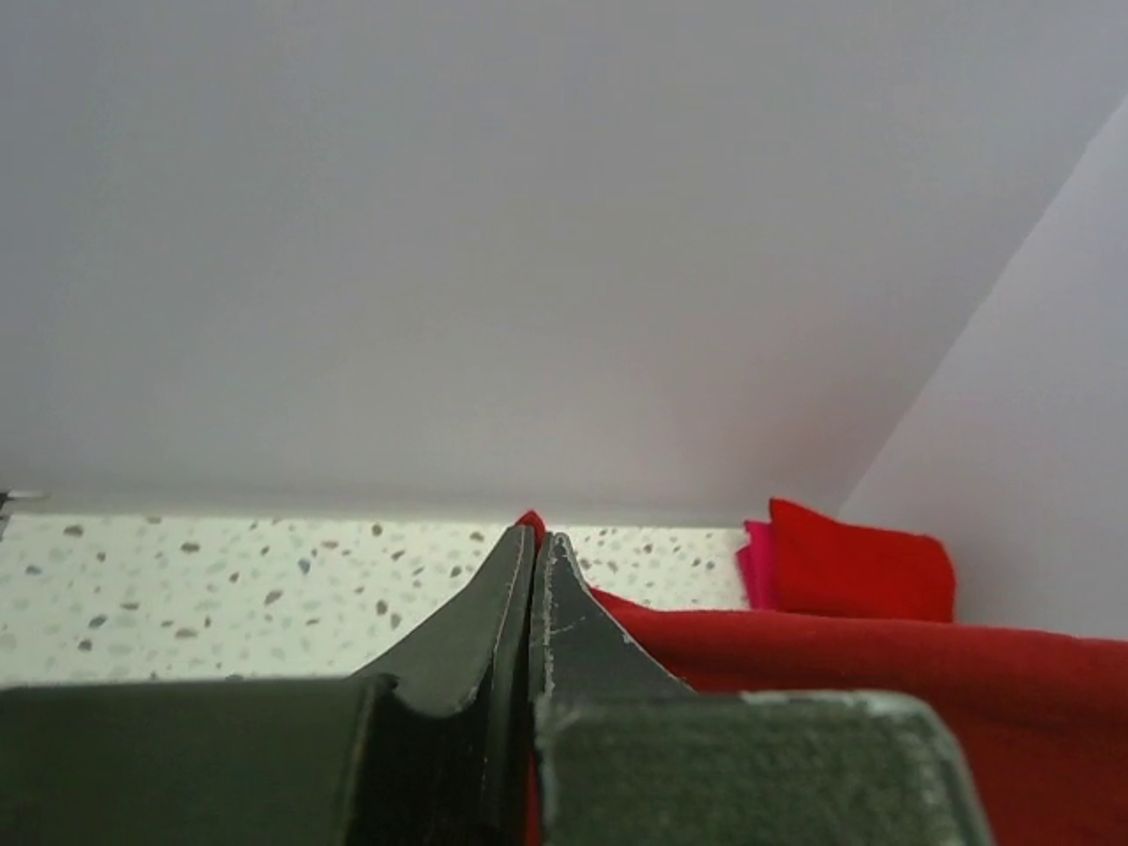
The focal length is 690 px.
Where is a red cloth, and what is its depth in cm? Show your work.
Position in the image: (836, 568)
Opposite edges: (774, 554), (951, 572)
Size in pixels = √((951 - 774)² + (572 - 554)²) = 178 px
Real size ≈ 22.4 cm
Distance from the camera = focal length × real size / size in pixels = 690 × 22.4 / 178 = 86.8 cm
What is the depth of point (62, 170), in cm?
58.3
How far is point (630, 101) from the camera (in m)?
0.67
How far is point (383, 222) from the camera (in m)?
0.68
